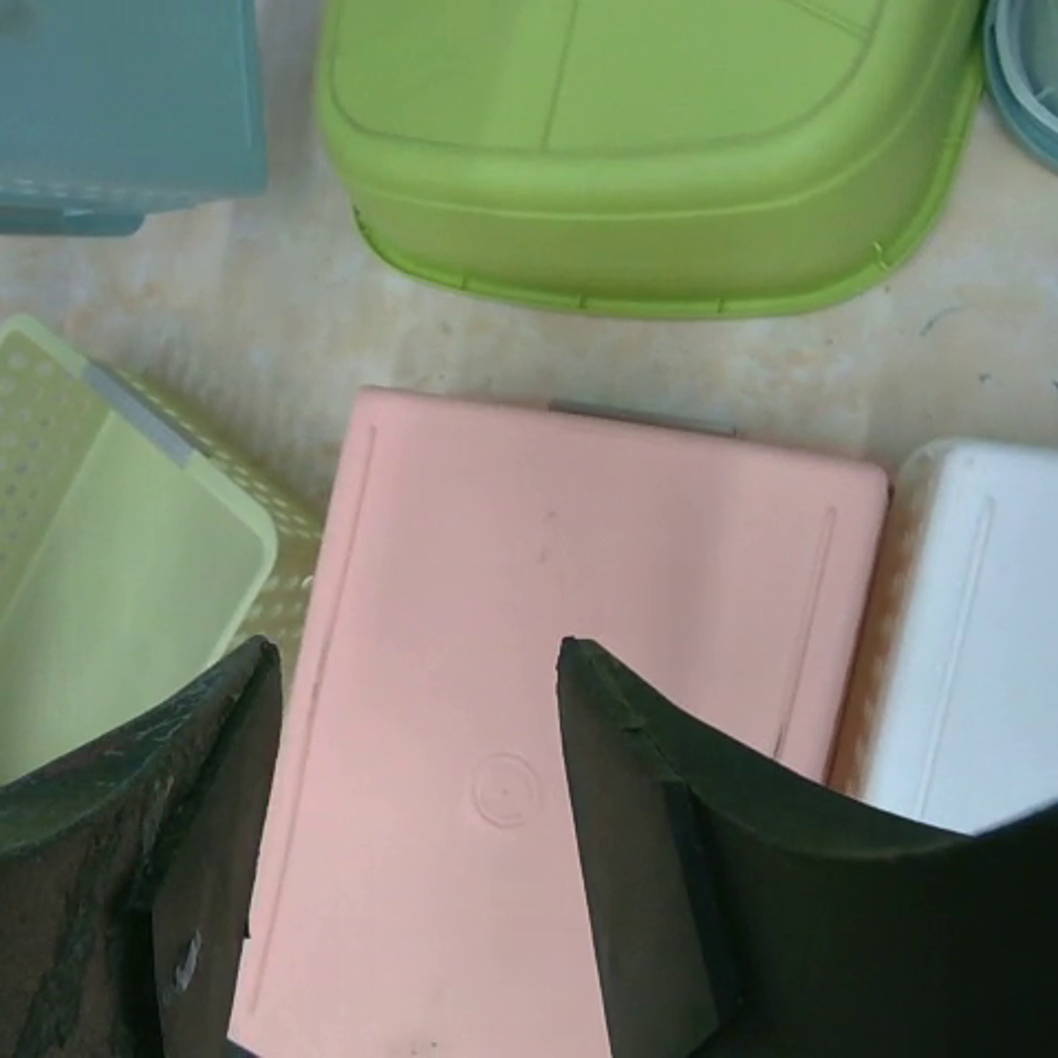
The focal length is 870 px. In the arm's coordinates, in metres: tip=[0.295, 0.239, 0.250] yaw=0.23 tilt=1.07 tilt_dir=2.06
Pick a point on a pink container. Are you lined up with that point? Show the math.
Pink container: at (417, 920)
Spot straight below the gripper: (627, 656)
Offset right in the image ≈ -0.080 m
Offset up in the image ≈ -0.094 m
Image right, in the arm's axes = (cos(yaw), sin(yaw)) = (cos(0.23), sin(0.23)) = (0.974, 0.228)
Image up, in the arm's axes = (-sin(yaw), cos(yaw)) = (-0.228, 0.974)
Move = offset right × image right + offset up × image up = -0.080 × (0.974, 0.228) + (-0.094) × (-0.228, 0.974) = (-0.056, -0.110) m
New position = tip + move = (0.295, 0.239) + (-0.056, -0.110) = (0.239, 0.129) m
Length of the move = √((-0.056)² + (-0.110)²) = 0.123 m
Lined up (within 0.02 m)? 0.123 ≥ 0.02, so no
